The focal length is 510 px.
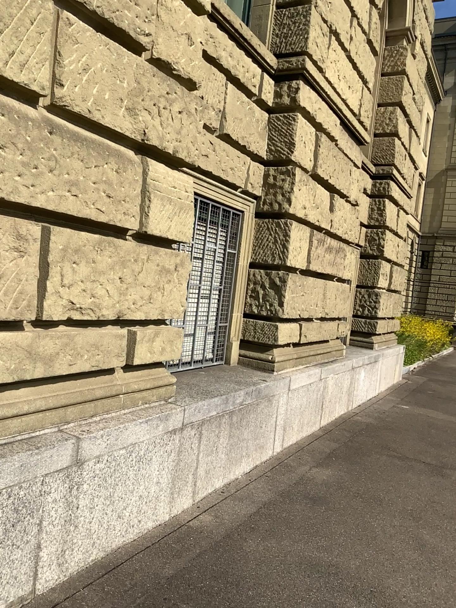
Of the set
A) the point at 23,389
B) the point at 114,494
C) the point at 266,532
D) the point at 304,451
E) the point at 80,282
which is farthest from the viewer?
the point at 304,451

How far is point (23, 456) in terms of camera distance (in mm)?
2217

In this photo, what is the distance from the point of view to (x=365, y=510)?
12.3ft

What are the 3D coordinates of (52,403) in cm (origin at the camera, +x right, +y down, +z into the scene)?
(-87, 53, 251)

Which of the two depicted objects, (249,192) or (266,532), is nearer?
(266,532)

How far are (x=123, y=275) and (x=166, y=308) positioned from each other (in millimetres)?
483

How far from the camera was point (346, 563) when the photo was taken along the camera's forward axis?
9.75 ft

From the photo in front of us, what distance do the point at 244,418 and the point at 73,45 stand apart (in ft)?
9.70

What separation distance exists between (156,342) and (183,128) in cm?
138

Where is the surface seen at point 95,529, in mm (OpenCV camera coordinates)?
(-690, 1213, 2648)

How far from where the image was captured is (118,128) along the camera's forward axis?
8.93ft

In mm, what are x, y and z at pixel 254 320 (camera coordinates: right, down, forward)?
(264, 228, 4965)

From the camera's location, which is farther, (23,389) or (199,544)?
(199,544)

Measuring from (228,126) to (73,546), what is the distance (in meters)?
3.31

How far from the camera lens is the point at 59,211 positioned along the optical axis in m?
2.40

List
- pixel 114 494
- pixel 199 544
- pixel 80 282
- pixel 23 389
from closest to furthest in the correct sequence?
pixel 23 389, pixel 80 282, pixel 114 494, pixel 199 544

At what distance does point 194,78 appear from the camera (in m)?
3.35

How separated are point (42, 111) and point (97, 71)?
450 mm

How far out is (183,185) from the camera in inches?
128

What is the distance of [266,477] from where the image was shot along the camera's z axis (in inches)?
164

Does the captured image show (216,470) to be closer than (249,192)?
Yes

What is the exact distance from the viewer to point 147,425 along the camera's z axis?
298 cm

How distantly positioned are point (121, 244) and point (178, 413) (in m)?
1.16
